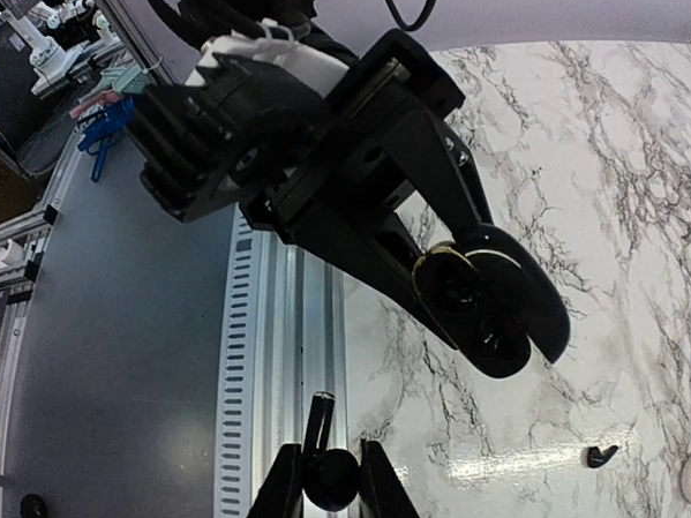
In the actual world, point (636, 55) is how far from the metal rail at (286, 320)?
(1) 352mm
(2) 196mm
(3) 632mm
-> (3) 632mm
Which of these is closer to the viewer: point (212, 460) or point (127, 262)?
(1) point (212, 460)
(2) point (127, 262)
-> (1) point (212, 460)
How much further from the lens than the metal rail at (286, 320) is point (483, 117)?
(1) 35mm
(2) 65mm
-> (2) 65mm
